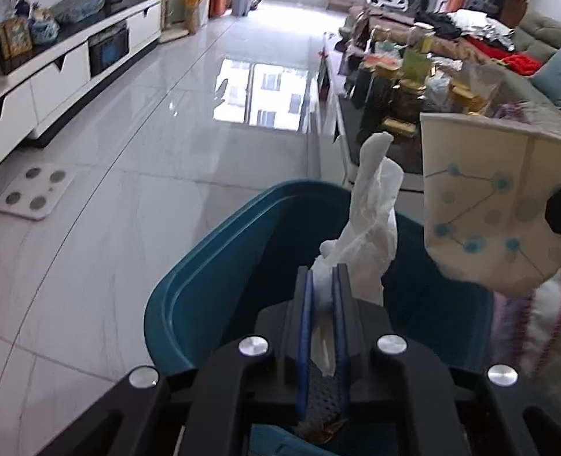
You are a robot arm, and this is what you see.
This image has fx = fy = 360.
**Question:** What distance separates the spot at pixel (x=304, y=73) from the camera, in cm? Roughly is fine. Spell it out.
**Answer:** two hundred twenty-five centimetres

**Question:** Work out whether the spot at pixel (x=149, y=16) or the spot at pixel (x=202, y=295) is the more distant one.
**Answer:** the spot at pixel (x=149, y=16)

**Question:** Less than 50 centimetres from the camera: is that where the spot at pixel (x=553, y=124) is? (Y/N)
**Answer:** Y

**Question:** Tell me the distance from the viewpoint to the spot at pixel (x=163, y=114). (in cm) Roughly is fine. Spell it out.
**Answer:** one hundred sixty-four centimetres

**Question:** Please estimate how far the spot at pixel (x=304, y=73) lies from the spot at pixel (x=290, y=158). (in cm) Roughly is fine. Spell it out.
**Answer:** one hundred six centimetres

**Question:** Could you work out the distance between the spot at pixel (x=149, y=16) and the spot at pixel (x=163, y=114), in cm? Roughly is fine. Spell it out.
**Answer:** one hundred five centimetres

**Question:** How far is the spot at pixel (x=202, y=295) located from the spot at pixel (x=553, y=124), in cm? Roughly is fine. Spell it out.
**Answer:** forty-two centimetres

